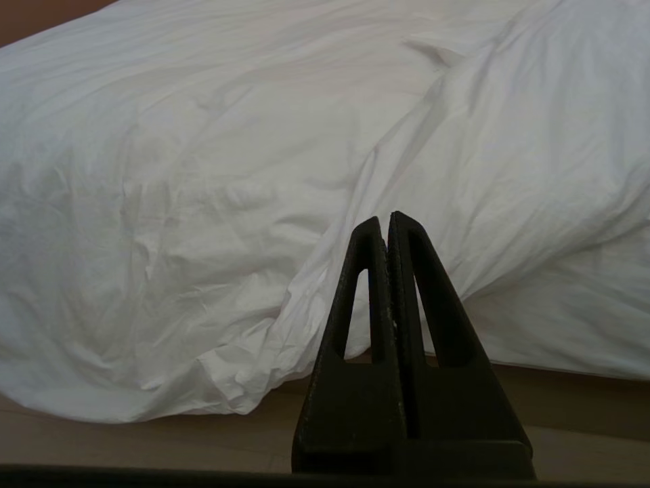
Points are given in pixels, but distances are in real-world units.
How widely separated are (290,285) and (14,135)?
0.431 metres

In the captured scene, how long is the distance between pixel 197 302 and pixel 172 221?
100 mm

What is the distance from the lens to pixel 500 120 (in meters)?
0.442

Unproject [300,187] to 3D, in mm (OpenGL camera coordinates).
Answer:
(-26, 64, -501)

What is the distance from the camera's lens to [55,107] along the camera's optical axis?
2.011 ft

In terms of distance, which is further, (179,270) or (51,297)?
(51,297)

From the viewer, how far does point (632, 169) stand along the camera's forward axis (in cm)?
40.4

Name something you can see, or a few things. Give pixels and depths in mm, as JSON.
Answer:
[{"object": "floor", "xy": [48, 447], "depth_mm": 889}]

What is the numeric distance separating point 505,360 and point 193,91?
0.563 meters

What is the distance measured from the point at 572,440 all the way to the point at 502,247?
1.998ft

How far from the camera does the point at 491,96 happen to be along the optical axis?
0.458 metres

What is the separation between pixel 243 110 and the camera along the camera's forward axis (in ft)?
1.840

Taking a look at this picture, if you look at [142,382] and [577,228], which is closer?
[577,228]

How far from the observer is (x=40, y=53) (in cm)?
75.4

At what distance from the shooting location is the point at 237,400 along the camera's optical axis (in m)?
0.491

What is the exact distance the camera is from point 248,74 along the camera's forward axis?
0.650m

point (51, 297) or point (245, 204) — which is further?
point (51, 297)

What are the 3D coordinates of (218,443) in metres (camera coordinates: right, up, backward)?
(-0.212, -0.400, -0.889)
